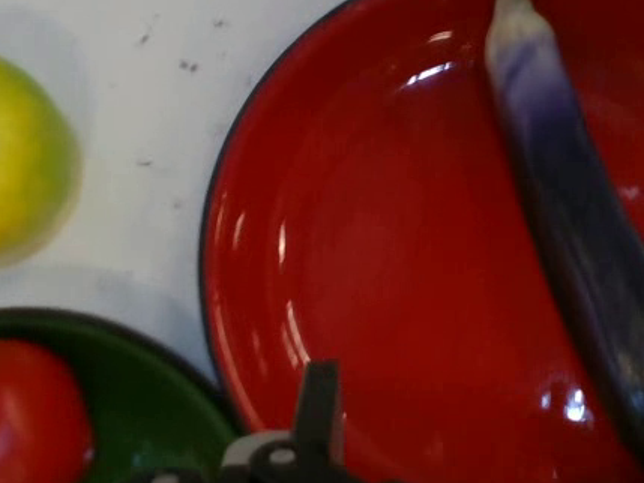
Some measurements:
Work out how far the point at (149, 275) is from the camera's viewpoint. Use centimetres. 39.7 cm
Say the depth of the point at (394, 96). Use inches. 15.4 in
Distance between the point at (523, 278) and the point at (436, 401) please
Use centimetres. 6.1 cm
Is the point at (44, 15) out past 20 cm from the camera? yes
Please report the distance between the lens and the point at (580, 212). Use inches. 13.2 in
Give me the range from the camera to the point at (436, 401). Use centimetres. 36.2 cm
